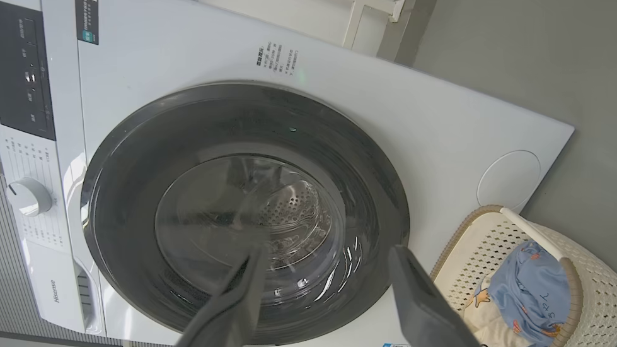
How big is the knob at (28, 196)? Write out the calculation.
Actual span ≈ 5.3 cm
Endpoints: (20, 179), (37, 214)
Span in pixels = √((37 − 20)² + (214 − 179)²) = 39 px
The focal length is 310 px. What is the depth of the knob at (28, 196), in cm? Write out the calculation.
Distance = focal length × actual span ÷ span in pixels = 310 × 5.3 ÷ 39 = 42.1 cm
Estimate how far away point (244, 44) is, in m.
0.355
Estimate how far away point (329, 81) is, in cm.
38.5
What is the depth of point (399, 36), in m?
1.021
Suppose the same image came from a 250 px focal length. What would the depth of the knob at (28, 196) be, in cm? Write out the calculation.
Distance = focal length × actual span ÷ span in pixels = 250 × 5.3 ÷ 39 = 34.0 cm
